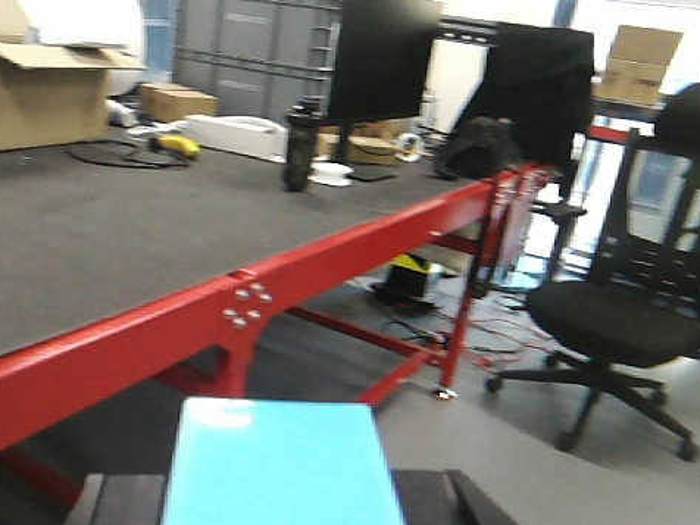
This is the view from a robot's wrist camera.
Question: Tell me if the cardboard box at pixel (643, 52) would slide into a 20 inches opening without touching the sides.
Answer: yes

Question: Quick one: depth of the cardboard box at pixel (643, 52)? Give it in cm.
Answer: 293.0 centimetres

